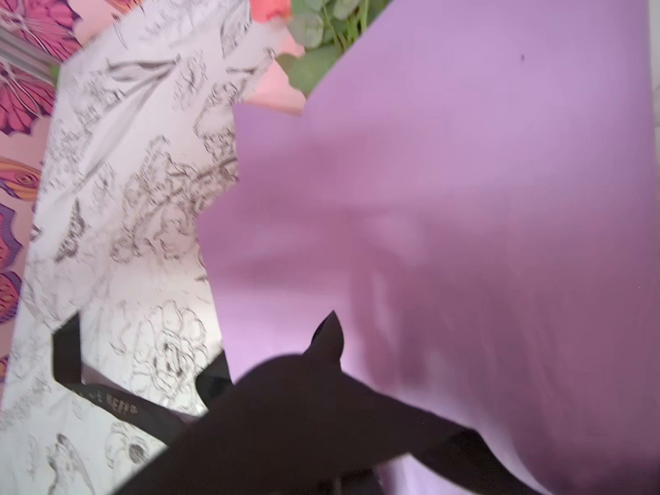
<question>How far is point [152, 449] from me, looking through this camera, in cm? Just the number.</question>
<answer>24.7</answer>
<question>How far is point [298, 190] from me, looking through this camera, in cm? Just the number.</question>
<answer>18.5</answer>
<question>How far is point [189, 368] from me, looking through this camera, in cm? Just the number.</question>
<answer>24.1</answer>
